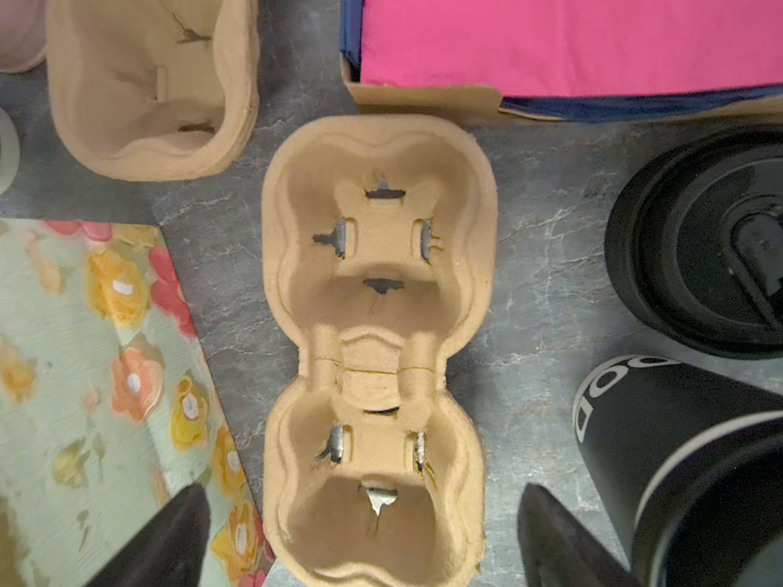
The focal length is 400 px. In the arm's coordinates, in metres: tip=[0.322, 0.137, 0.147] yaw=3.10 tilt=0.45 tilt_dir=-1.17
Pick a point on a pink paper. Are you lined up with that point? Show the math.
Pink paper: at (529, 13)
Spot straight below the gripper: (398, 383)
Error right in the image ≈ 0.051 m
Error up in the image ≈ 0.142 m
Image right, in the arm's axes = (cos(yaw), sin(yaw)) = (cos(3.10), sin(3.10)) = (-0.999, 0.042)
Image up, in the arm's axes = (-sin(yaw), cos(yaw)) = (-0.042, -0.999)
Move = error right · image right + error up · image up = 0.051 · (-0.999, 0.042) + 0.142 · (-0.042, -0.999) = (-0.057, -0.140) m
Target = tip + move = (0.322, 0.137) + (-0.057, -0.140) = (0.265, -0.003) m
Distance to move = √((-0.057)² + (-0.140)²) = 0.151 m
Lined up (within 0.02 m)? 0.151 ≥ 0.02, so no
